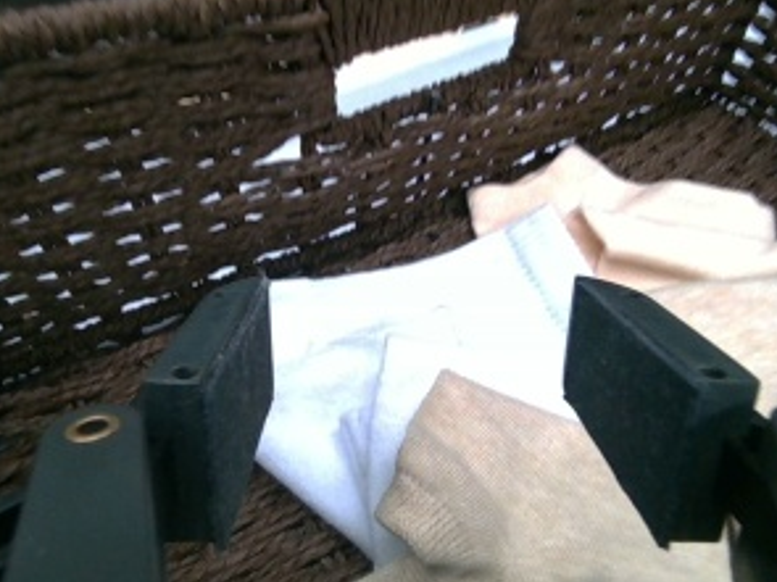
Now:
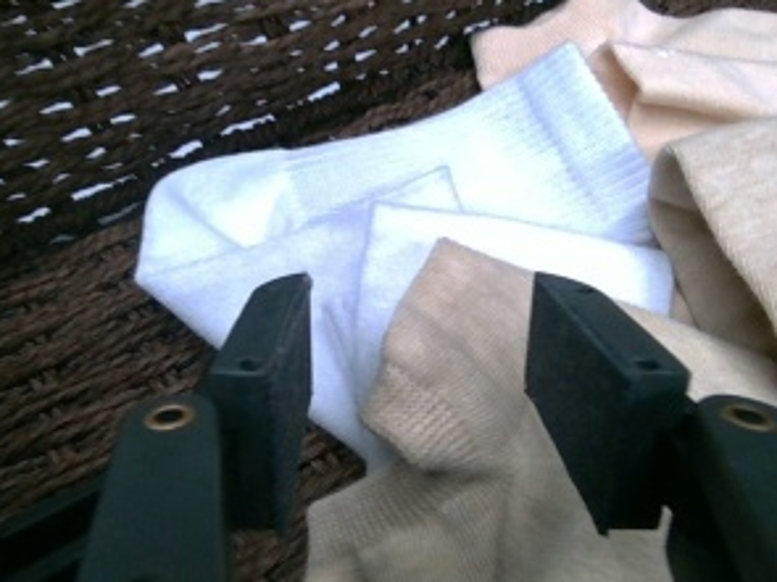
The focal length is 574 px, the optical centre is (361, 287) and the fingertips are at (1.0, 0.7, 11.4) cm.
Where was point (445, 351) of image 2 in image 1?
[447, 463]
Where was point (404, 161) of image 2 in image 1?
[410, 295]
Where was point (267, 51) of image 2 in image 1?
[302, 201]
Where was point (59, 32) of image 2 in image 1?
[144, 185]
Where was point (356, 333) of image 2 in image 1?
[370, 444]
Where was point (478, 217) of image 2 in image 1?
[473, 350]
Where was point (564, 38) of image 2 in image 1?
[545, 197]
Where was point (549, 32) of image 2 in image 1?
[532, 192]
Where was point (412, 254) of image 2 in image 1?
[420, 380]
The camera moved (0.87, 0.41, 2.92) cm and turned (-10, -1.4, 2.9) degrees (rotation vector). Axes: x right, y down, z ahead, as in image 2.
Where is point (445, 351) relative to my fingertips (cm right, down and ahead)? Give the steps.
Match in image 1: (447, 463)
Lens distortion: small
With the camera's turn undone = (447, 463) rotated by (10, 1.4, -2.9) degrees = (464, 354)
Shift in x = 464 - 445 = 19 px
Pixels from centre = 464 - 361 = 103 px
Depth = (focal length × move right - pixels from centre × move ahead) / shift = (574 × 0.87 - 103 × 2.92) / 19 = (499.38 - 300.76) / 19 = 198.62 / 19 = 10.5 cm
Right of the camera = (x - centre x) × depth / focal length = (445 - 361) × 10.5 / 574 = 1.5 cm
Down from the camera = (y - centre y) × depth / focal length = (351 - 287) × 10.5 / 574 = 1.2 cm
From the fingertips = (right, down, depth) - fingertips = (1.5, 1.2, 10.5) - (1.0, 0.7, 11.4) = (0.5, 0.5, -0.9) cm
Is that point where the fingertips would close? yes
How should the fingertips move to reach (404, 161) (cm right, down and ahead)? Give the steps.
Match in image 1: (410, 295)
Lens distortion: small
With the camera's turn undone = (410, 295) rotated by (10, 1.4, -2.9) degrees = (423, 191)
Shift in y = 191 - 161 = 30 px
Pixels from centre = 191 - 287 = -96 px
Depth = (focal length × move down - pixels from centre × move ahead) / shift = (574 × 0.41 - (-96) × 2.92) / 30 = (235.34 - (-280.32)) / 30 = 515.66 / 30 = 17.2 cm
Right of the camera = (x - centre x) × depth / focal length = (404 - 361) × 17.2 / 574 = 1.3 cm
Down from the camera = (y - centre y) × depth / focal length = (161 - 287) × 17.2 / 574 = -3.8 cm
From the fingertips = (right, down, depth) - fingertips = (1.3, -3.8, 17.2) - (1.0, 0.7, 11.4) = (0.3, -4.5, 5.8) cm
Is that point where the fingertips would close? no
